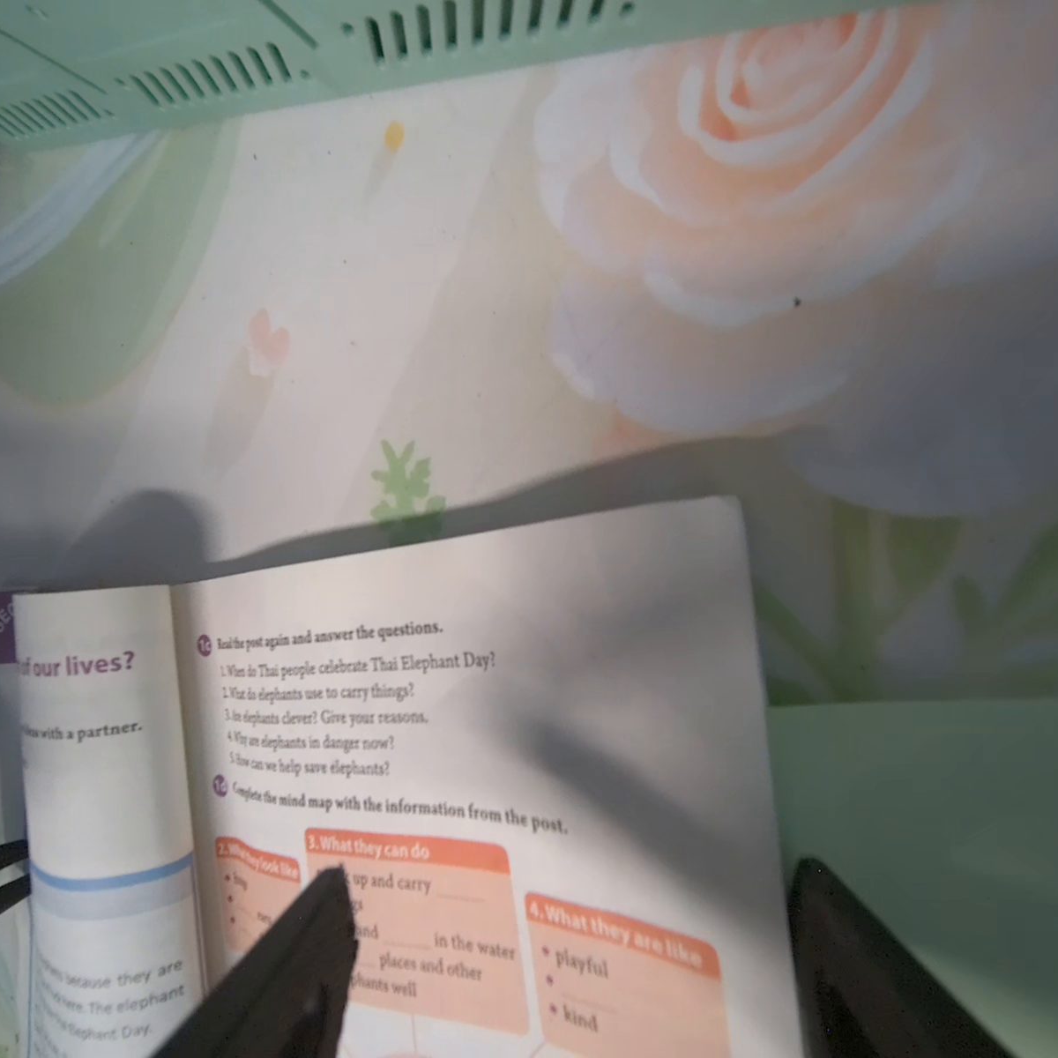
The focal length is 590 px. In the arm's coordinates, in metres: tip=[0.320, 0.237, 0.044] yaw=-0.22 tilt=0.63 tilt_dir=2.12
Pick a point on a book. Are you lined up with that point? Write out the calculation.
Book: pixel (472, 718)
Spot straight below the gripper: (617, 805)
Error right in the image ≈ -0.034 m
Error up in the image ≈ 0.013 m
Image right, in the arm's axes = (cos(yaw), sin(yaw)) = (cos(-0.22), sin(-0.22)) = (0.976, -0.218)
Image up, in the arm's axes = (-sin(yaw), cos(yaw)) = (0.218, 0.976)
Move = error right × image right + error up × image up = -0.034 × (0.976, -0.218) + 0.013 × (0.218, 0.976) = (-0.030, 0.020) m
Target = tip + move = (0.320, 0.237) + (-0.030, 0.020) = (0.290, 0.257) m
Length of the move = √((-0.030)² + 0.020²) = 0.036 m
Lined up (within 0.02 m)? 0.036 ≥ 0.02, so no
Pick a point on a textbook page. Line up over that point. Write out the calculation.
Textbook page: pixel (114, 927)
Spot straight below the gripper: (617, 805)
Error right in the image ≈ -0.126 m
Error up in the image ≈ -0.045 m
Image right, in the arm's axes = (cos(yaw), sin(yaw)) = (cos(-0.22), sin(-0.22)) = (0.976, -0.218)
Image up, in the arm's axes = (-sin(yaw), cos(yaw)) = (0.218, 0.976)
Move = error right × image right + error up × image up = -0.126 × (0.976, -0.218) + (-0.045) × (0.218, 0.976) = (-0.133, -0.016) m
Target = tip + move = (0.320, 0.237) + (-0.133, -0.016) = (0.187, 0.221) m
Length of the move = √((-0.133)² + (-0.016)²) = 0.134 m
Lined up before moving (within 0.02 m)? 0.134 ≥ 0.02, so no
